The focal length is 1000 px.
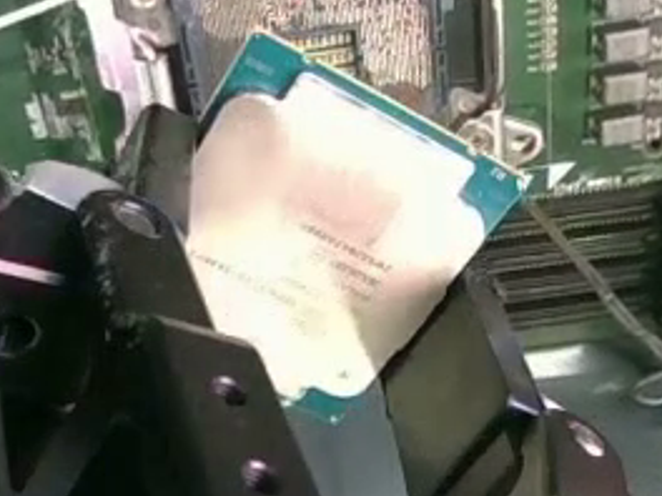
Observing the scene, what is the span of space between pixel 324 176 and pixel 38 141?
0.397ft

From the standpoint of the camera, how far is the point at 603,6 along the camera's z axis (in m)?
0.23

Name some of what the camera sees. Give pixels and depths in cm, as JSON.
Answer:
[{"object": "cpu", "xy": [332, 231], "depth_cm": 14.4}]

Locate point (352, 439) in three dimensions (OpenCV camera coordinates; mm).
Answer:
(5, 50, 259)

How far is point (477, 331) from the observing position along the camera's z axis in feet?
0.46

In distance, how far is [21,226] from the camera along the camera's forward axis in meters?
0.11

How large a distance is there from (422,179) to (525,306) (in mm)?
138

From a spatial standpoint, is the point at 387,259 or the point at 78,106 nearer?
the point at 387,259

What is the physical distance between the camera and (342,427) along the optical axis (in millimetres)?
263

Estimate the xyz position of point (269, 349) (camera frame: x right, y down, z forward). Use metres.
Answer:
(-0.010, 0.016, 0.153)

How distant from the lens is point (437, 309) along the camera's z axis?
0.15m

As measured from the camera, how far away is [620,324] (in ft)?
0.90

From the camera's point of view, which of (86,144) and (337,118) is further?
(86,144)

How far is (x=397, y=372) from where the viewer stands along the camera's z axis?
155 mm

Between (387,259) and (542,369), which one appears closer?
(387,259)

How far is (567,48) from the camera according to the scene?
9.32 inches

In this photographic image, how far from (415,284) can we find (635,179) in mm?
126

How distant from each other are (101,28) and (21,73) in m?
0.03
